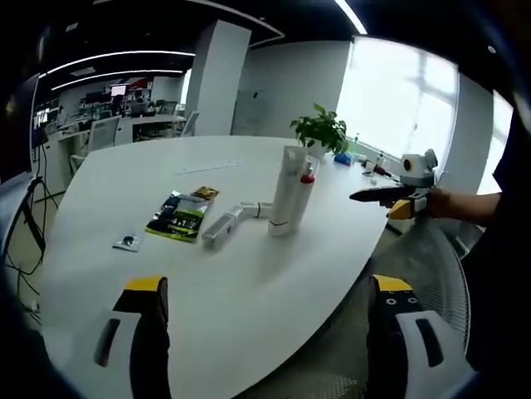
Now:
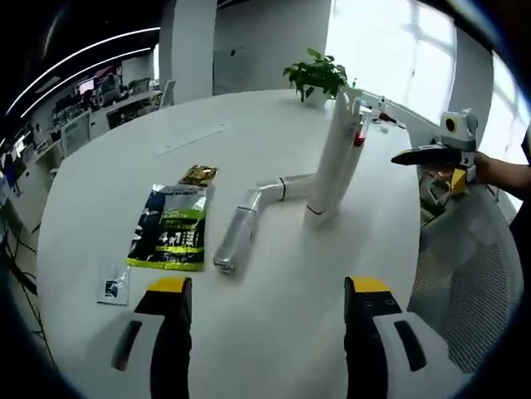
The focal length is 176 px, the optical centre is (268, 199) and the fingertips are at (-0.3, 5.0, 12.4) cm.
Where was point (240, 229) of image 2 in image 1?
[224, 226]
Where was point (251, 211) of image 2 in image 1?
[234, 217]
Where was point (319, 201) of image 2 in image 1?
[274, 216]
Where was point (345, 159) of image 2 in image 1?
[293, 191]
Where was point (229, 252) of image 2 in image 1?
[213, 233]
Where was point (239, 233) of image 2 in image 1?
[223, 227]
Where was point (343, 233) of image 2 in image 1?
[295, 244]
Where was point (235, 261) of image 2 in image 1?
[215, 238]
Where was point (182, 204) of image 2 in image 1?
[191, 206]
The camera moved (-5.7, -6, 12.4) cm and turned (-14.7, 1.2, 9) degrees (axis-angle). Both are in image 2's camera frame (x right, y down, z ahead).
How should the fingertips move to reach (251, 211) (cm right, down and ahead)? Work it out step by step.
Match in image 1: (234, 217)
Lens distortion: small
Corrected for the turn = (234, 217) rotated by (14.7, -1.2, -9) degrees = (230, 177)
Parallax in y = 177 - 211 = -34 px
Pixels from centre = 177 - 199 = -22 px
Depth = (focal length * move down - pixels from centre * move ahead) / parallax = (176 * (-6) - (-22) * 12.4) / (-34) = (-1056 - (-272.8)) / (-34) = -783.2 / (-34) = 23.0 cm
Right of the camera = (x - centre x) * depth / focal length = (251 - 268) * 23.0 / 176 = -2.2 cm
Down from the camera = (y - centre y) * depth / focal length = (211 - 199) * 23.0 / 176 = 1.6 cm
From the fingertips = (right, down, depth) - fingertips = (-2.2, 1.6, 23.0) - (-0.3, 5.0, 12.4) = (-1.9, -3.4, 10.6) cm
Is that point where the fingertips would close? no
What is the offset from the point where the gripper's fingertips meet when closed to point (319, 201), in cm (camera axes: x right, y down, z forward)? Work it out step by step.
Match in image 1: (274, 216)
Lens distortion: small
Corrected for the turn = (274, 216) rotated by (14.7, -1.2, -9) degrees = (269, 170)
Parallax in x = 269 - 319 = -50 px
Pixels from centre = 269 - 268 = 1 px
Depth = (focal length * move right - pixels from centre * move ahead) / parallax = (176 * (-5.7) - 1 * 12.4) / (-50) = (-1003.2 - 12.4) / (-50) = -1015.6 / (-50) = 20.3 cm
Right of the camera: about 6.0 cm
Down from the camera: about 0.3 cm
From the fingertips = (right, down, depth) - fingertips = (6.0, 0.3, 20.3) - (-0.3, 5.0, 12.4) = (6.3, -4.7, 7.9) cm
Is that point where the fingertips would close? no
